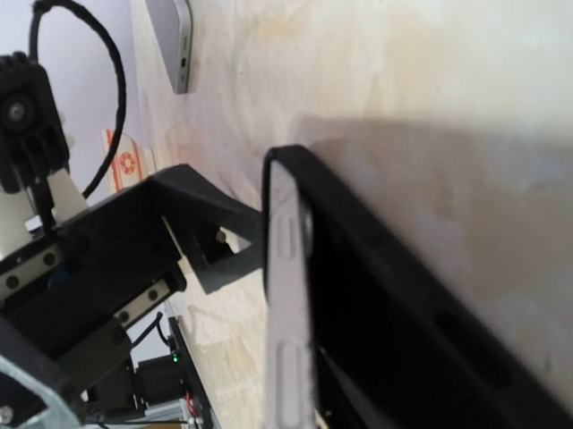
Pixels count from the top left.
further back: the surface at (460, 225) or the surface at (192, 199) = The surface at (192, 199)
further back: the surface at (447, 361) or the surface at (92, 101) = The surface at (92, 101)
further back: the surface at (179, 349) or the surface at (106, 204) = The surface at (179, 349)
Euclidean the surface at (460, 225)–the surface at (179, 349) = 0.560 m
range to the surface at (248, 222) = 0.183 m
range the surface at (192, 199) to the surface at (106, 204) = 0.042 m
